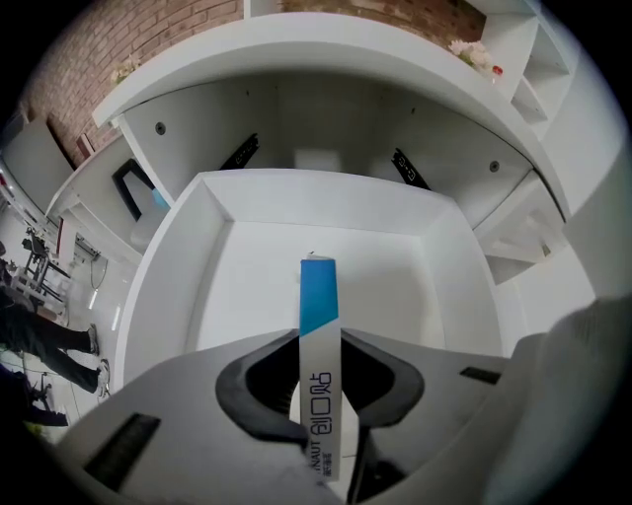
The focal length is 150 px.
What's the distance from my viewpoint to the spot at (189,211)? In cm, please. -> About 13.3 centimetres.
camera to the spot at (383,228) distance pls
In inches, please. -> 8.5 inches.
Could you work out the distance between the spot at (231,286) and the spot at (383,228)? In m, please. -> Looks like 0.227 metres.
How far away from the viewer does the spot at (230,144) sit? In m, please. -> The depth is 0.226 metres.
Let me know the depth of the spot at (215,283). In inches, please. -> I'd estimate 6.6 inches.
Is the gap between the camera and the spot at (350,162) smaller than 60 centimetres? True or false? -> true
